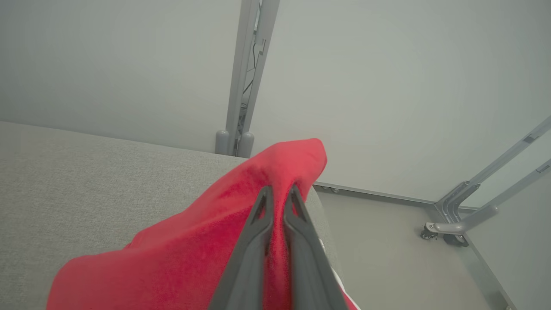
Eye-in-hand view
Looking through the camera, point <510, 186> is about 67.8 cm away.
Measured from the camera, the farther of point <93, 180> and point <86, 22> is point <86, 22>.
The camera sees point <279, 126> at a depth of 61.5 cm.
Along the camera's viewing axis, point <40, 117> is 56.1 cm out.
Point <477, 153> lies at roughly 61.4 cm from the camera.
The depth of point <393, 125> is 59.1 cm.
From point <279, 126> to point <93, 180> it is 44.5 cm.
